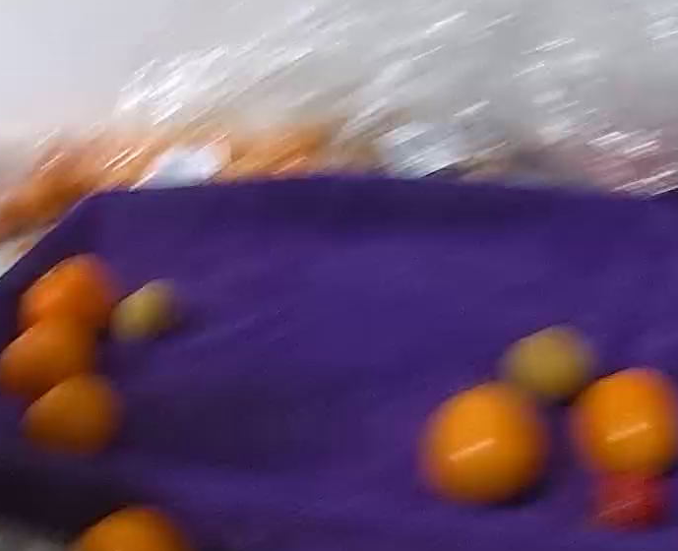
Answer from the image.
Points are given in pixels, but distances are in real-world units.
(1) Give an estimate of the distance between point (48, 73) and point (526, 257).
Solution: ~43.2 cm
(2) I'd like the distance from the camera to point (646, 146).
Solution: ~30.9 cm
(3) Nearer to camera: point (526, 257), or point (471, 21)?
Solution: point (526, 257)
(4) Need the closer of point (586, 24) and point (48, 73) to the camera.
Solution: point (586, 24)
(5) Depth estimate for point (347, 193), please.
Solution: ~31.8 cm
